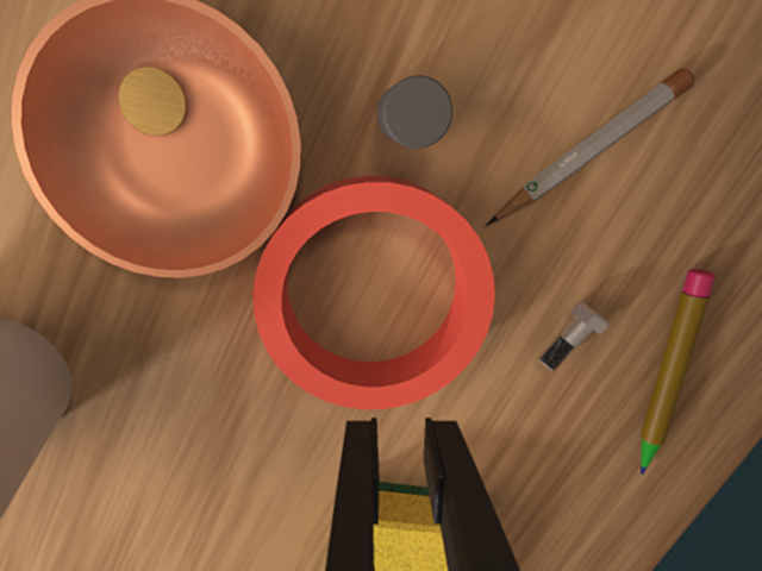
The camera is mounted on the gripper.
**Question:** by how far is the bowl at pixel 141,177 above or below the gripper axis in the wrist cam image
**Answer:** You need 56 millimetres up.

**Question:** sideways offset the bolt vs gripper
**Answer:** From here, 86 millimetres right.

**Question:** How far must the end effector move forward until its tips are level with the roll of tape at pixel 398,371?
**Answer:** Close to 91 millimetres.

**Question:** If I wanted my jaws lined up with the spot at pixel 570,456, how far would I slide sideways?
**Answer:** Roughly 98 millimetres right.

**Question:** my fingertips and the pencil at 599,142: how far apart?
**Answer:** Close to 150 millimetres.

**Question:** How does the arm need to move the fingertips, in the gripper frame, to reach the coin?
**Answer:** 88 millimetres left, 84 millimetres up and 95 millimetres forward in the hand's frame.

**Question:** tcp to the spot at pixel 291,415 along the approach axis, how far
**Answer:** Around 103 millimetres to go.

